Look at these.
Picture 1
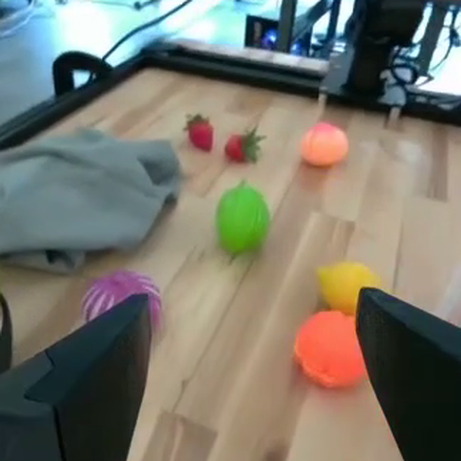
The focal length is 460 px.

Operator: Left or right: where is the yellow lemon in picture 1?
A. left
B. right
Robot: B
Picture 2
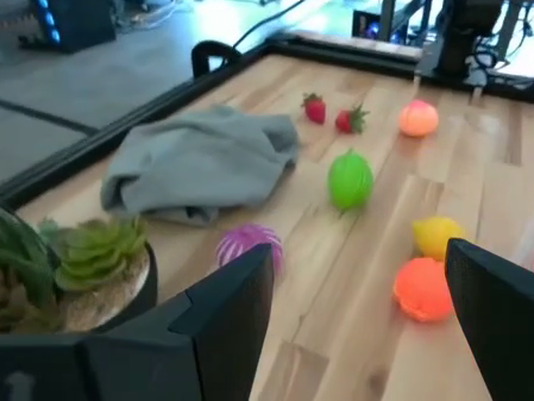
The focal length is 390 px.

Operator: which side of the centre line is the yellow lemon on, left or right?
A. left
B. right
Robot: B
